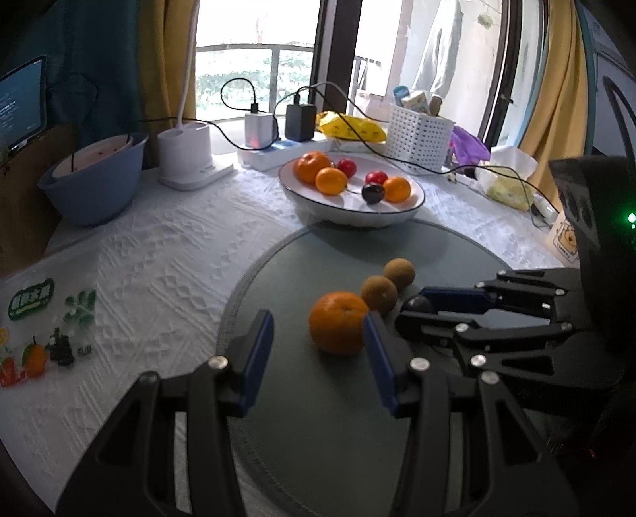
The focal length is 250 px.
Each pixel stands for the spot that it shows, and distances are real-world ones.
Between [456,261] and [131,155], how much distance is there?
14.76 inches

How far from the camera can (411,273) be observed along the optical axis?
0.599 ft

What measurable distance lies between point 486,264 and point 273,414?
0.851 feet

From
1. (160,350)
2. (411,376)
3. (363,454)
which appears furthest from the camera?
(160,350)

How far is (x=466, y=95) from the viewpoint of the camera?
1.110m

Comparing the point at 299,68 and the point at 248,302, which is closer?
the point at 248,302

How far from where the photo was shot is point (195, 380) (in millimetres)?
67

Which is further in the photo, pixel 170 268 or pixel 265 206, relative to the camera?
pixel 265 206

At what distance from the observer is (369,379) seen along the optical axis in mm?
134

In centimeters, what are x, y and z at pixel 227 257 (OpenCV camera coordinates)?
(-7.7, 0.0, 20.3)

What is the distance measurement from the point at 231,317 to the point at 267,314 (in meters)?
0.058

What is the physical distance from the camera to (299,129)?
1.241 ft

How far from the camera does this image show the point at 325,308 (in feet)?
0.447

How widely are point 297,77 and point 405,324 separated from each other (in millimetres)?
2138

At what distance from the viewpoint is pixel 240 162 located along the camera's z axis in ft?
1.199

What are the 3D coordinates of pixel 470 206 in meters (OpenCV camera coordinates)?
(0.250, -0.082, 0.335)

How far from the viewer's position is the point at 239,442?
9.7 centimetres
